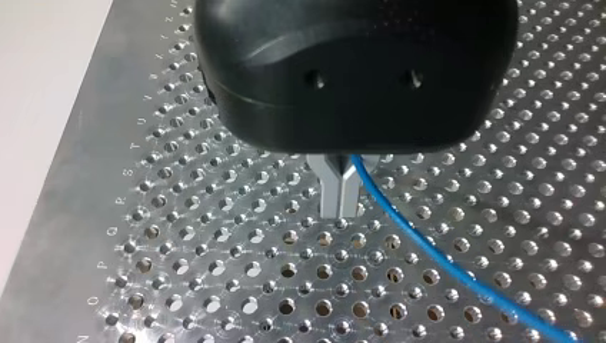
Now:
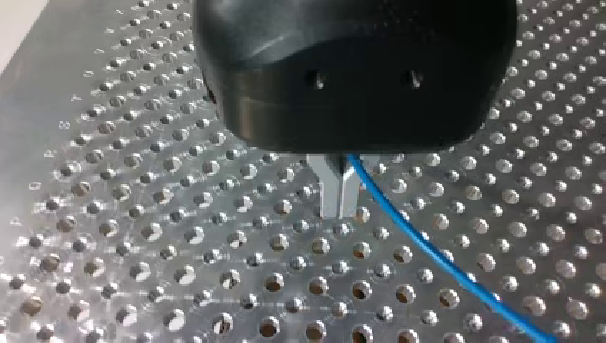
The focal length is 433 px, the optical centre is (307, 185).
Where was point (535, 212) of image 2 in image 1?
[544, 230]
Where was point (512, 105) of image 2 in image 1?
[521, 127]
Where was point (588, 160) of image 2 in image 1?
[590, 178]
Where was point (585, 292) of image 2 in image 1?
[588, 301]
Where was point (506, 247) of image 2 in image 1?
[519, 264]
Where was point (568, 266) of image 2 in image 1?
[573, 279]
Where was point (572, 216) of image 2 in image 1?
[577, 232]
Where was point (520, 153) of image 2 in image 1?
[530, 175]
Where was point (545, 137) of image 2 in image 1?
[551, 158]
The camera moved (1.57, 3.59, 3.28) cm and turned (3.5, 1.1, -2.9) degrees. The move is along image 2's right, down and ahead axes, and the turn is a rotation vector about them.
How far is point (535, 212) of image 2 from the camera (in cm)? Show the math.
Same point in image 1: (544, 230)
Lens distortion: small
Corrected for the turn = (544, 230) rotated by (-3.5, -1.1, 2.9) degrees = (532, 268)
Disparity in y = 268 − 212 = 56 px
Pixels from centre = 268 − 185 = 83 px
Depth = (focal length × move down − pixels from centre × move ahead) ÷ disparity = (433 × 3.59 − 83 × 3.28) ÷ 56 = (1554.47 − 272.24) ÷ 56 = 1282.23 ÷ 56 = 22.9 cm
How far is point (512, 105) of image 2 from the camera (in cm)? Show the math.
Same point in image 1: (521, 127)
Lens distortion: small
Corrected for the turn = (521, 127) rotated by (-3.5, -1.1, 2.9) degrees = (512, 165)
Disparity in y = 165 − 105 = 60 px
Pixels from centre = 165 − 185 = -20 px
Depth = (focal length × move down − pixels from centre × move ahead) ÷ disparity = (433 × 3.59 − (-20) × 3.28) ÷ 60 = (1554.47 − (-65.6)) ÷ 60 = 1620.07 ÷ 60 = 27.0 cm
